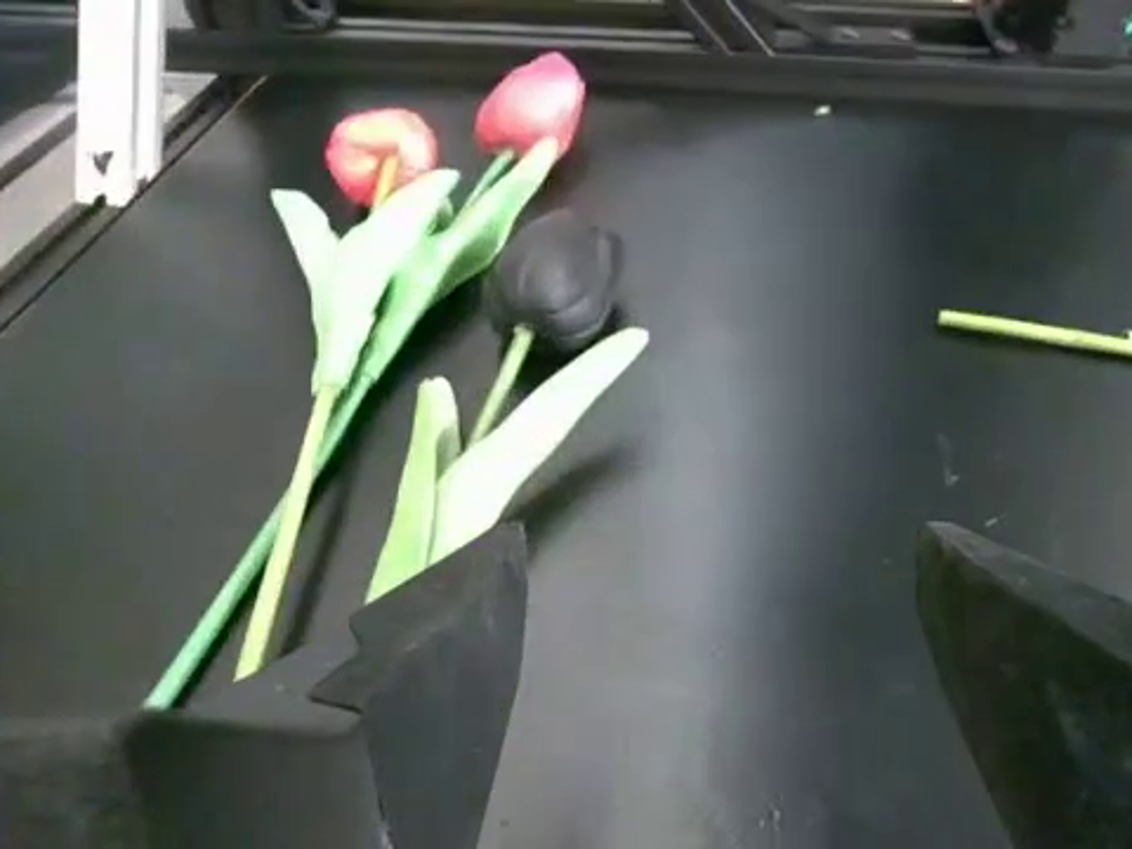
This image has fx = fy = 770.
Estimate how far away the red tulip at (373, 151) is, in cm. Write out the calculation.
Physical size ≈ 3.1 cm
Edges: (334, 175), (423, 123)
Apparent size = √((423 − 334)² + (175 − 123)²) = 103 px
Distance = focal length × physical size ÷ apparent size = 770 × 3.1 ÷ 103 = 23.2 cm
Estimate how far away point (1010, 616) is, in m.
0.081
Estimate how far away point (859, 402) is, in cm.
19.3
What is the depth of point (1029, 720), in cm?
7.8
